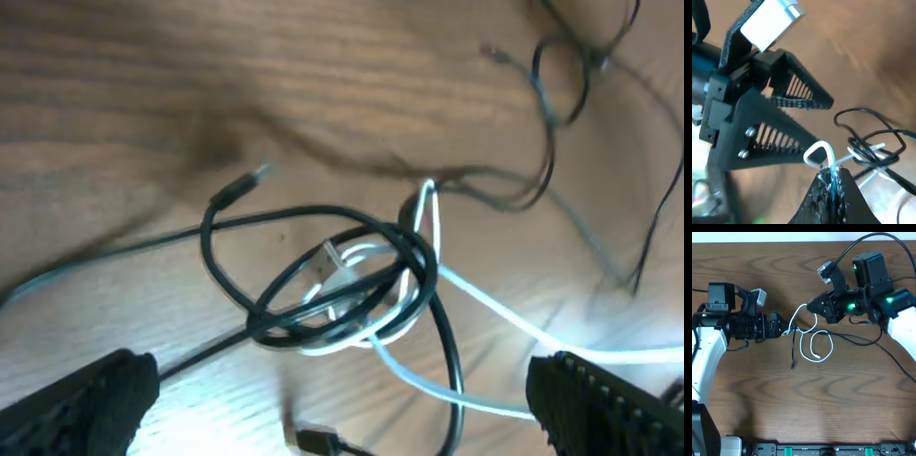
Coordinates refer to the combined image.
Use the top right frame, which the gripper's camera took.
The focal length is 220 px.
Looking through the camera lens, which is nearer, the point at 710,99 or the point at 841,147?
the point at 710,99

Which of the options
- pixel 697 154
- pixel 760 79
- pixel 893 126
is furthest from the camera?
pixel 697 154

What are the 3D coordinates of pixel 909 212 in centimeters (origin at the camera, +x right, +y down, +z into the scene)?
(13.4, 12.8, 27.1)

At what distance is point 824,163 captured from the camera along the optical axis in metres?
0.184

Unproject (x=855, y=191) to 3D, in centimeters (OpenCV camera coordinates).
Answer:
(1.8, 2.7, 7.6)

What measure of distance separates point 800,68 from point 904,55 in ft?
0.645

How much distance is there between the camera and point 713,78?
0.558 feet

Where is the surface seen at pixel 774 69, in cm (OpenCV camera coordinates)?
(-3.0, -4.4, 23.5)

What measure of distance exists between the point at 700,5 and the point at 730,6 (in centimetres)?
63.1

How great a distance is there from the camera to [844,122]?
385 millimetres

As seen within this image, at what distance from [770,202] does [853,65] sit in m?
0.309

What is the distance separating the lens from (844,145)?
1.210 ft

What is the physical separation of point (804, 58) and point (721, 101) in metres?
0.372

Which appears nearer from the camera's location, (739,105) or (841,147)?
(739,105)

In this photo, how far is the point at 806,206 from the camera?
0.069 metres

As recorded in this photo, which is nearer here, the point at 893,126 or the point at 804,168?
the point at 893,126

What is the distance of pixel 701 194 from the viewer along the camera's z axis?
54.5 centimetres

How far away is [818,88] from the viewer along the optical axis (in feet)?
0.844

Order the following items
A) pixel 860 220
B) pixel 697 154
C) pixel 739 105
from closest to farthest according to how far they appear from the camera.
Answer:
1. pixel 860 220
2. pixel 739 105
3. pixel 697 154

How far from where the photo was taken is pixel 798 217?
0.064m

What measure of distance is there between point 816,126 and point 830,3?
1.022ft

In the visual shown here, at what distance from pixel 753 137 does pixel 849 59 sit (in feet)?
1.009

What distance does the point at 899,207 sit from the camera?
11.05 inches
